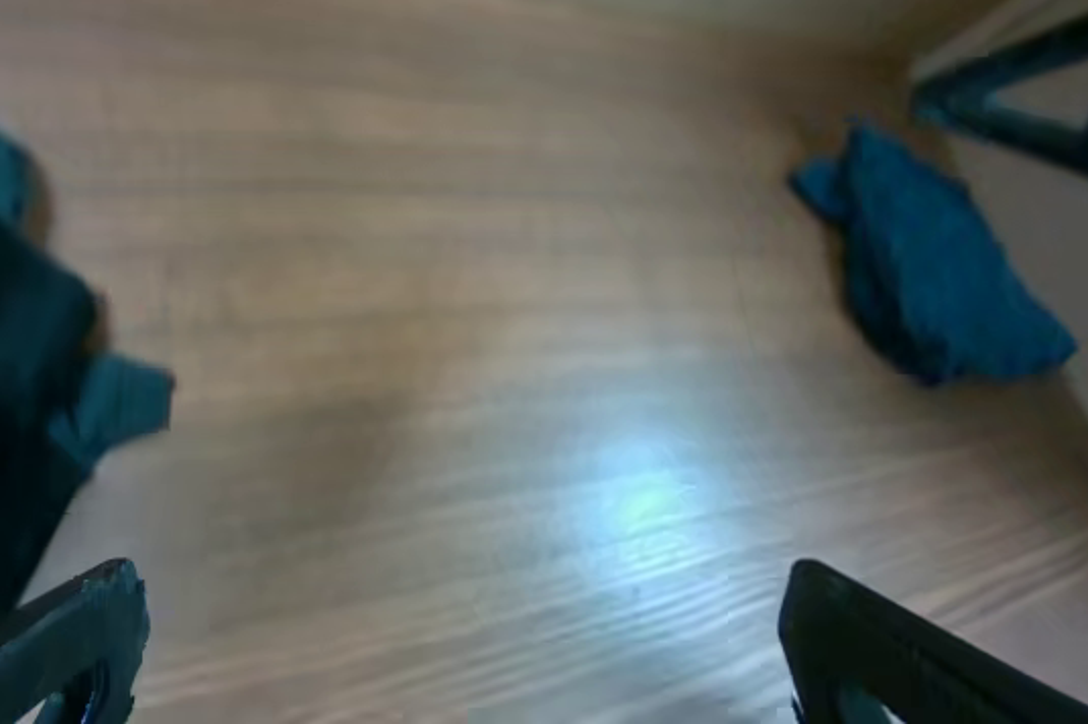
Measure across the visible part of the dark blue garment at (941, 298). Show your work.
Actual size: about 27.5 cm
Endpoints: (840, 159), (999, 378)
Size in the image = sqrt((999 - 840)^2 + (378 - 159)^2) = 271 px
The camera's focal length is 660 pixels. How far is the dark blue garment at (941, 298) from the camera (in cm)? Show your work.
Distance = focal length * actual size / size in the image = 660 * 27.5 / 271 = 67.0 cm
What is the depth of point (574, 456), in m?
0.470
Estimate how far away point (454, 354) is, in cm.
46.2
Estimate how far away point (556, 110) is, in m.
0.591
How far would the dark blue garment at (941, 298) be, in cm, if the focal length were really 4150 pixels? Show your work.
Distance = focal length * actual size / size in the image = 4150 * 27.5 / 271 = 421.1 cm
